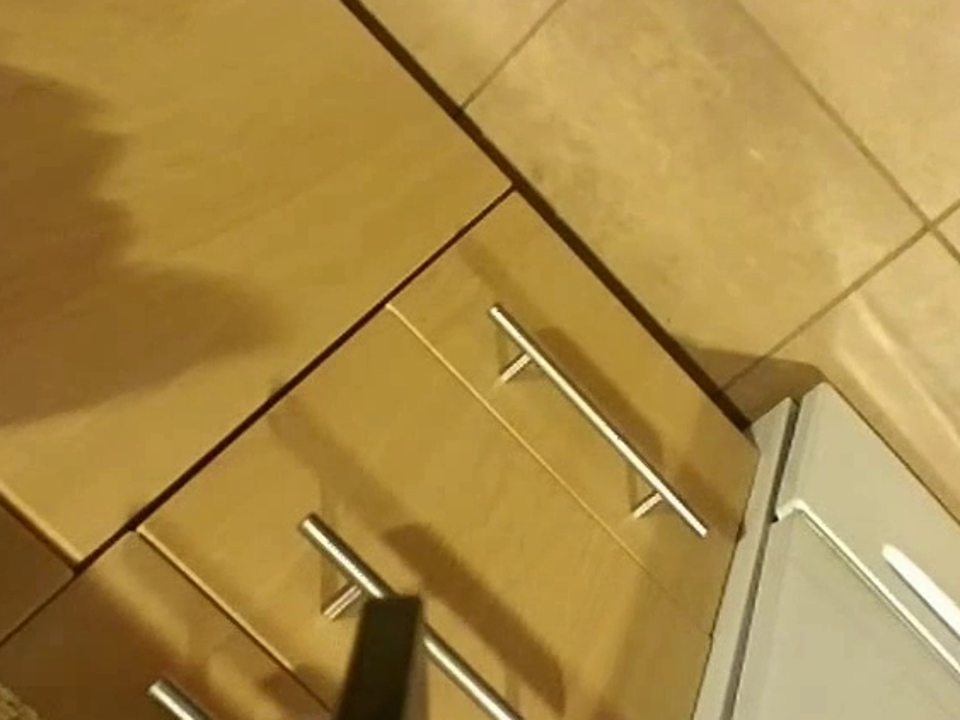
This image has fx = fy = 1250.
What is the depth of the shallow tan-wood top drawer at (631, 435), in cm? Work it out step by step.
Real span ≈ 30.4 cm
Opposite edges: (454, 248), (734, 544)
Apparent span = √((734 − 454)² + (544 − 248)²) = 407 px
Depth = focal length × real span / apparent span = 1250 × 30.4 / 407 = 93.4 cm
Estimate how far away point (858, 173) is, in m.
1.063
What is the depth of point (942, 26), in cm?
99.3
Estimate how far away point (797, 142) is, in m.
1.065
